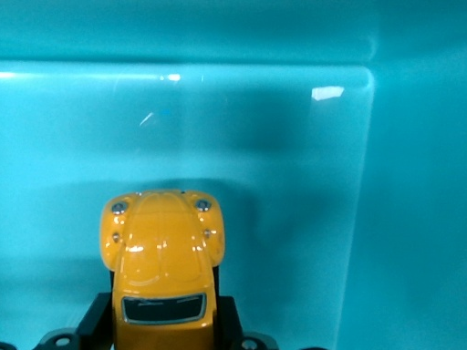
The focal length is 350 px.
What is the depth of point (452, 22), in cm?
10.3
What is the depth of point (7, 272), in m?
0.194
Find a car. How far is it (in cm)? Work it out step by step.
Location: (162, 235)
Endpoints: (112, 298), (215, 298)
Size in the image = 215 − 112 = 103 px
Real size ≈ 3.8 cm
Distance = focal length × real size ÷ size in the image = 350 × 3.8 ÷ 103 = 12.9 cm
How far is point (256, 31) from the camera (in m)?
0.118
